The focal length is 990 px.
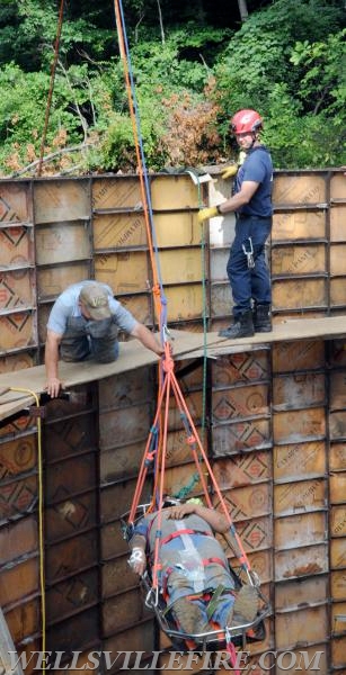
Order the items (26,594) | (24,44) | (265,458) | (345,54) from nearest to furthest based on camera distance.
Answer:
(26,594) < (265,458) < (345,54) < (24,44)

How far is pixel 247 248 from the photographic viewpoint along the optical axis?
32.4 feet

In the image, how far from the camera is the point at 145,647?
11289 mm

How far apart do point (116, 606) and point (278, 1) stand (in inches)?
508

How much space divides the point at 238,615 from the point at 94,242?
4400 mm

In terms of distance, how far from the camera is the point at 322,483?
1219 centimetres

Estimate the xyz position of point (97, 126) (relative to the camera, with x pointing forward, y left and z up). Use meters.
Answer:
(18.77, 1.43, 4.01)

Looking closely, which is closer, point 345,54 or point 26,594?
point 26,594

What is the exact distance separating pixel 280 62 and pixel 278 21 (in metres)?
0.79

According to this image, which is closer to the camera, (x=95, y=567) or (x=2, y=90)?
(x=95, y=567)

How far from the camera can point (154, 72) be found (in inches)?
781

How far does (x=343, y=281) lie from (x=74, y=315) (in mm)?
4223

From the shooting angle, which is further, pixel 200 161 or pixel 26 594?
pixel 200 161

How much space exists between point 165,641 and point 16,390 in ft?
15.0

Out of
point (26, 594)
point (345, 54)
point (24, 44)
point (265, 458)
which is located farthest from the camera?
point (24, 44)

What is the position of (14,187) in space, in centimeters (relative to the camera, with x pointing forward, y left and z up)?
(930, 150, 142)

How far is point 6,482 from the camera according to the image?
958 cm

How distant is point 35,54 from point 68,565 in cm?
1377

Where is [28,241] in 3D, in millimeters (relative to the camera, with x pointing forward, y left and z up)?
(9531, 1392, 930)

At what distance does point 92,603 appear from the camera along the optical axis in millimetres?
10680

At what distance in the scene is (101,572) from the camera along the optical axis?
1067cm

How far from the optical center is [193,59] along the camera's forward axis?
21.8m

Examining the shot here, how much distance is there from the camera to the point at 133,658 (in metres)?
11.2
